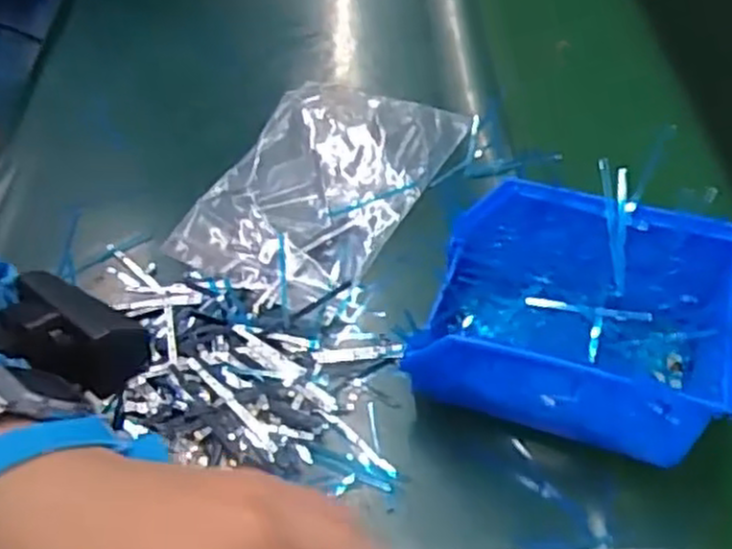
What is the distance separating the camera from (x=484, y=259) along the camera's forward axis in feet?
1.333

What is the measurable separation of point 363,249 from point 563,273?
0.118 m

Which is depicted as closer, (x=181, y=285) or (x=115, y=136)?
(x=181, y=285)

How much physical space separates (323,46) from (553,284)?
307 mm

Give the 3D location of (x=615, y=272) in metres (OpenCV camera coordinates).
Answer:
(0.125, -0.001, 0.390)

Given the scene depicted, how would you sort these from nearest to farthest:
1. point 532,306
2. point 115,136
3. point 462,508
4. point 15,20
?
point 462,508 < point 532,306 < point 115,136 < point 15,20

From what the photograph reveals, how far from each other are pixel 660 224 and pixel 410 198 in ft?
0.490

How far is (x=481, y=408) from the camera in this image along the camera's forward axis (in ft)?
1.254

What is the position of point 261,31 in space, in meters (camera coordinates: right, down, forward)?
(-0.086, -0.199, 0.624)

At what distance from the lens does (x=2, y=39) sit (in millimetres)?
819

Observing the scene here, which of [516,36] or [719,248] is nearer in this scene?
[719,248]

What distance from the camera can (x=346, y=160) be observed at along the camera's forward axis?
494mm

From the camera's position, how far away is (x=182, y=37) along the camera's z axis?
65.5 cm

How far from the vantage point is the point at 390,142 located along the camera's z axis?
51.3 centimetres

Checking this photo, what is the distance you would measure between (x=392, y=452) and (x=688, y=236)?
177mm

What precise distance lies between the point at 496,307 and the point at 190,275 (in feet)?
0.591

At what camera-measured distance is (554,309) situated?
40.1 cm

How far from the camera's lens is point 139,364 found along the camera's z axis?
1.071 feet

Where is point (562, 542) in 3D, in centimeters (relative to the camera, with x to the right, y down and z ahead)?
(8.7, 11.9, 34.3)

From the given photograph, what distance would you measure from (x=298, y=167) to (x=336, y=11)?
0.626ft

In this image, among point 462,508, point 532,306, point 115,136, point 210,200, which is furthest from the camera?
point 115,136

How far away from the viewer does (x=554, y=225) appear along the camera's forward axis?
398mm

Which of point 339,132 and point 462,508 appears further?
point 339,132
